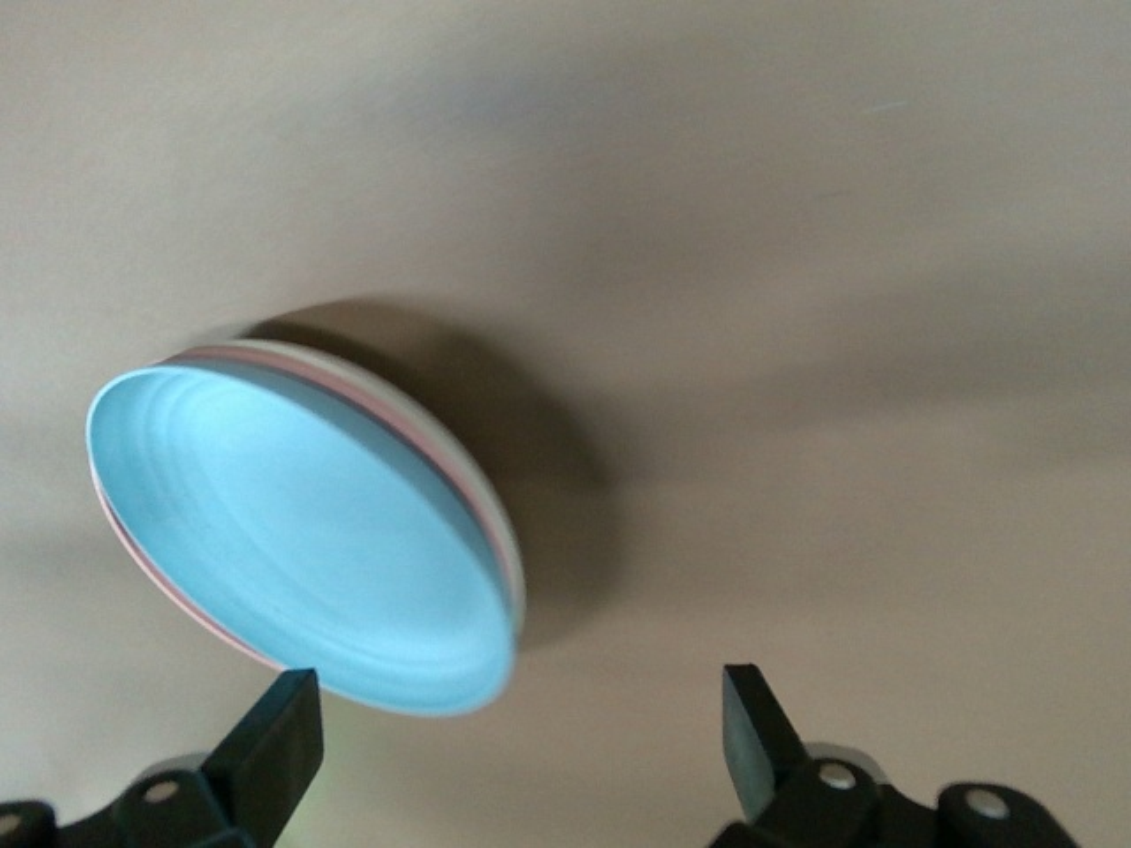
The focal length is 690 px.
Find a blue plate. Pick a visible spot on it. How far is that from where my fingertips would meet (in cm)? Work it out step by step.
Where the fingertips would meet: pixel (524, 675), depth ~ 16.4 cm
Blue plate: pixel (296, 525), depth ~ 31.9 cm
Forward = object depth - fingertip depth = 31.9 - 16.4 = 15.5 cm
Right of the fingertips ~ -11.7 cm
Down from the fingertips ~ -1.3 cm
Straight-line distance = sqrt(forward**2 + right**2 + down**2) = sqrt(15.5**2 + (-11.7)**2 + (-1.3)**2) = 19.5 cm
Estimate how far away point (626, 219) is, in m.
0.211
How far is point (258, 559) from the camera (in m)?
0.336
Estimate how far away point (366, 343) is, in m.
0.269
